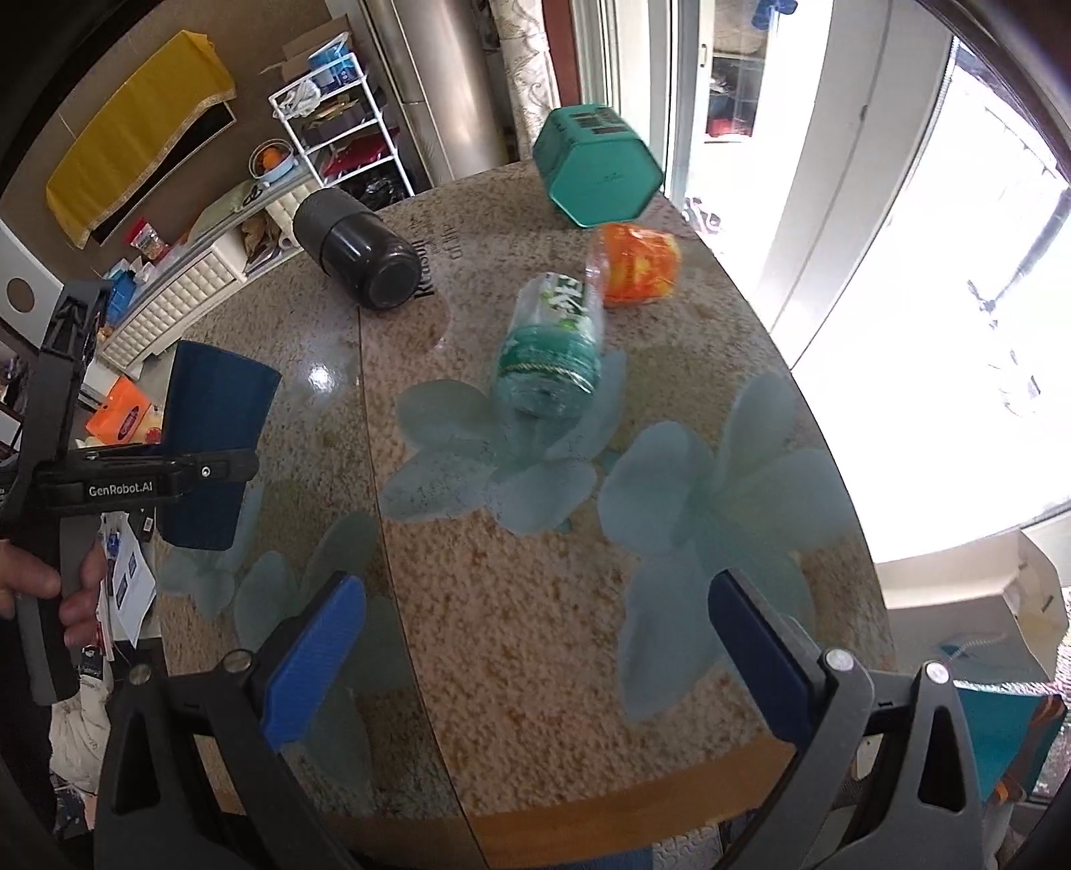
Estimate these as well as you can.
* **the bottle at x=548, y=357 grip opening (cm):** 5.8
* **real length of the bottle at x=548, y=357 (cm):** 9.4
